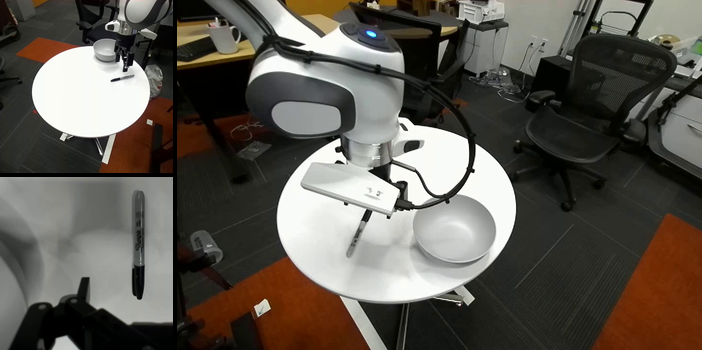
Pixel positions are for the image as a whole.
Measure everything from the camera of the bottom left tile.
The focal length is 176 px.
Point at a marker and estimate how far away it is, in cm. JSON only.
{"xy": [139, 236], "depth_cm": 20.6}
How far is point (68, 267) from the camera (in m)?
0.217
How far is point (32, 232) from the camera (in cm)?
19.5
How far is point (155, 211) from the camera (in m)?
0.206
